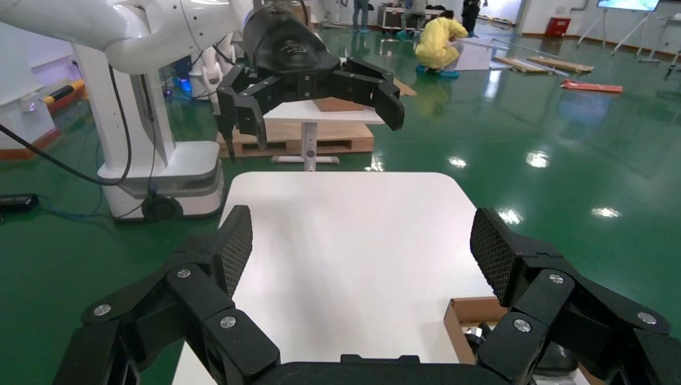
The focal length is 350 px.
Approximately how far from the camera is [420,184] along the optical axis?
0.88 m

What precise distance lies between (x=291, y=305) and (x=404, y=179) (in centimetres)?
46.2

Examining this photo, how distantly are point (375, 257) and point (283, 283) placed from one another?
0.18m

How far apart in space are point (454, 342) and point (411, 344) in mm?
64

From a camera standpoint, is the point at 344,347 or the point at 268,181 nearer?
the point at 344,347

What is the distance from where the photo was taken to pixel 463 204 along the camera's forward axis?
0.81 m

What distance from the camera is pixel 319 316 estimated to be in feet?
1.83

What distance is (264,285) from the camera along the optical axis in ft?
2.00

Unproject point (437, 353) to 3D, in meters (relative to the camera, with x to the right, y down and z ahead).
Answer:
(0.138, 0.228, 0.507)

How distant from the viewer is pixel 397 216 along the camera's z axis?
77.2 centimetres

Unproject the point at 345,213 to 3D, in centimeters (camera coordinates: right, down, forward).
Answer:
(0.7, 3.9, 77.9)

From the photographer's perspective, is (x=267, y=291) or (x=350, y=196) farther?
(x=350, y=196)

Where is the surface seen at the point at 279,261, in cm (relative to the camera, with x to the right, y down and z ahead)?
(-11.9, 12.3, 65.7)

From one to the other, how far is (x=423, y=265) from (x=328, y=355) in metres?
0.25

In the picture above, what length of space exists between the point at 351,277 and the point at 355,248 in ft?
0.24

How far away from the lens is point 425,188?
0.86m

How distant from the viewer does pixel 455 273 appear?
0.63 meters

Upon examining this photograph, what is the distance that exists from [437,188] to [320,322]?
469 millimetres

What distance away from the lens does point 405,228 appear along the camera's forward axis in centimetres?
73.8

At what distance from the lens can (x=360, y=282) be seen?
61.6 centimetres
